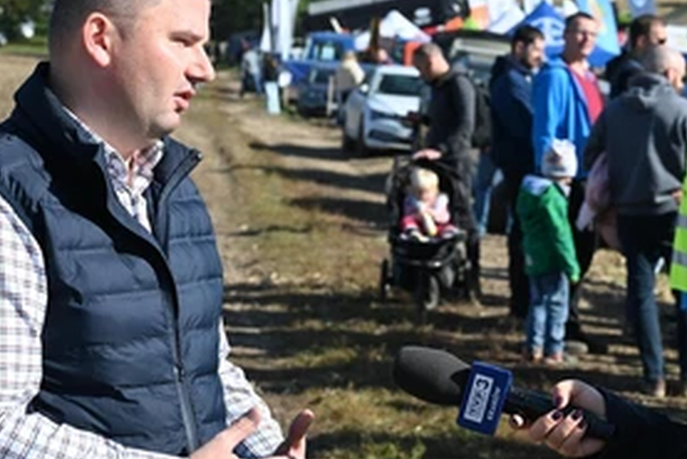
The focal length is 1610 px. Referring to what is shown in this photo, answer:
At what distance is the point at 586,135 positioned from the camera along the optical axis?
1058 centimetres

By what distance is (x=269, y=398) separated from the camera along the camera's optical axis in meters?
9.28

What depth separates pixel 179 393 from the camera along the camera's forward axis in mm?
2737

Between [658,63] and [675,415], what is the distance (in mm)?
2095

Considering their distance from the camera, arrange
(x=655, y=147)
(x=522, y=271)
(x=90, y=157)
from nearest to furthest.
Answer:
(x=90, y=157) → (x=655, y=147) → (x=522, y=271)

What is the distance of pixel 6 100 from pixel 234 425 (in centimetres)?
3505

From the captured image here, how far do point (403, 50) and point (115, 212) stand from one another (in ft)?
99.6

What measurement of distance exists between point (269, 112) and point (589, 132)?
27.3 m

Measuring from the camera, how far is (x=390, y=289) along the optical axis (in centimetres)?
1285

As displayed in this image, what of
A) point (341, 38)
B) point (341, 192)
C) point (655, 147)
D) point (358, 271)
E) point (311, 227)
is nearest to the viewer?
point (655, 147)

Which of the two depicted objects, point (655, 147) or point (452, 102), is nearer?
point (655, 147)

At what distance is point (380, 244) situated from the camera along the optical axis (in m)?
15.9

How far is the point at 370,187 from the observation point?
2184cm

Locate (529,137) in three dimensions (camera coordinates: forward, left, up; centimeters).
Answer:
(1127, -130, 64)

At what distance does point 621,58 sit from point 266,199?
8.50 meters

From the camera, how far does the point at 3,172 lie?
255 cm

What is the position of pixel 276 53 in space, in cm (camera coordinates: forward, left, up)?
(4744, 195, 514)

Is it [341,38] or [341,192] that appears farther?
[341,38]

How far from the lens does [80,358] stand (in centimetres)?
259

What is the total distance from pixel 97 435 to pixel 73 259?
11.1 inches

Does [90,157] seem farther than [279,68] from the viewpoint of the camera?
No

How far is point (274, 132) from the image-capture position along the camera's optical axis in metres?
31.6

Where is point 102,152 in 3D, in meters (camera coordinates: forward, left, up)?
(2.66, 0.39, 0.13)
